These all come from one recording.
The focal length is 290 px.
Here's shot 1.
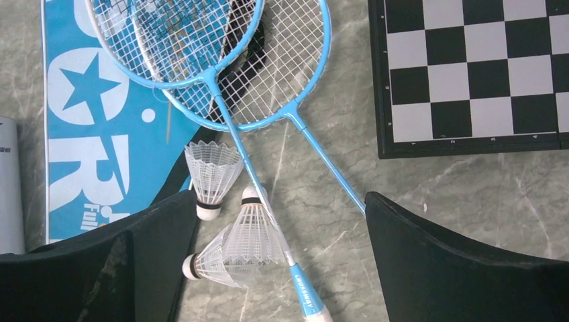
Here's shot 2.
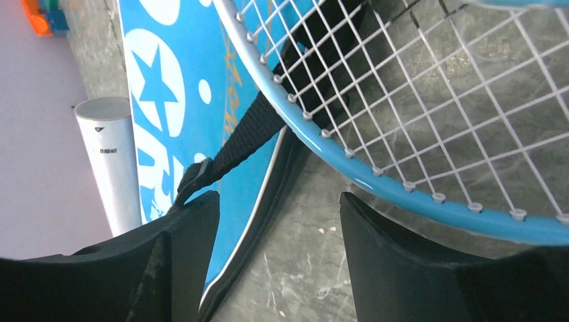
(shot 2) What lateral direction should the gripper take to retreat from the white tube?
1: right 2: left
1: right
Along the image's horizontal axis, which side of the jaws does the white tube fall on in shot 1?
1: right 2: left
2: left
